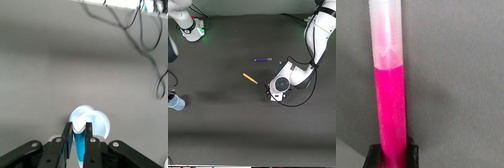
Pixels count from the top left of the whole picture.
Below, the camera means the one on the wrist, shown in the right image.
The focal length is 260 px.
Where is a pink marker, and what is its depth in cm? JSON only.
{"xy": [389, 118], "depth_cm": 13.4}
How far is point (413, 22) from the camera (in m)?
0.13
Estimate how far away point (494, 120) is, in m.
0.15
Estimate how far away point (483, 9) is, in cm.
12.5
